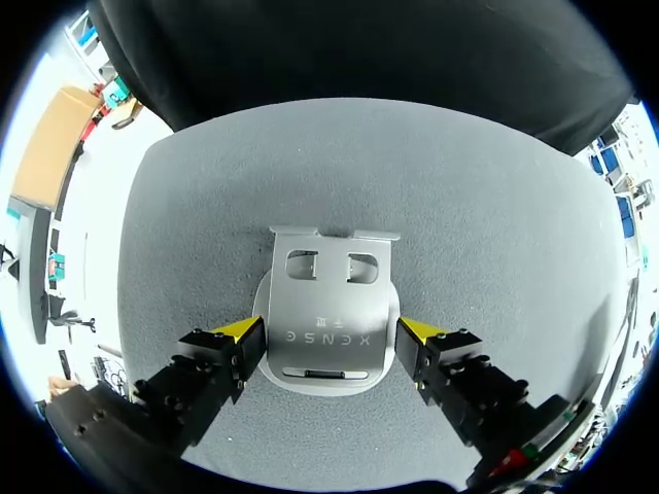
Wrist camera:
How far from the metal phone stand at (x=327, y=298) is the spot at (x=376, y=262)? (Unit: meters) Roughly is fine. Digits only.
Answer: 0.03
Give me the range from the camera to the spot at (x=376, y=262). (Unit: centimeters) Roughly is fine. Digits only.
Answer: 11
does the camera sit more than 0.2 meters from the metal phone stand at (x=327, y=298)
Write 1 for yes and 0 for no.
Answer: 0
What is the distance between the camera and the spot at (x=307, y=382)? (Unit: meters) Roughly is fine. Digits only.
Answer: 0.09
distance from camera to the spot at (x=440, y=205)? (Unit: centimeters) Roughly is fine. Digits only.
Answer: 13
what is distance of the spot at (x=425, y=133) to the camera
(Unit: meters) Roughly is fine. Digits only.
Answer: 0.15
